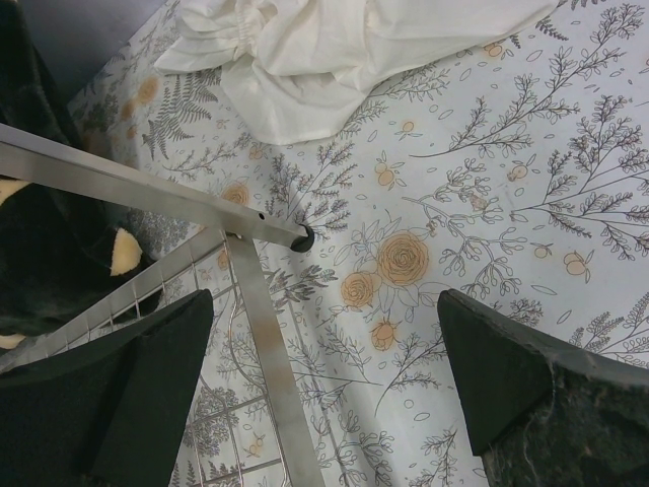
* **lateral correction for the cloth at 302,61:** left
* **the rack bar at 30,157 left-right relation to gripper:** left
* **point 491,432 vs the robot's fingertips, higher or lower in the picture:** lower
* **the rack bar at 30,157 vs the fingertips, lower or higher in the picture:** higher
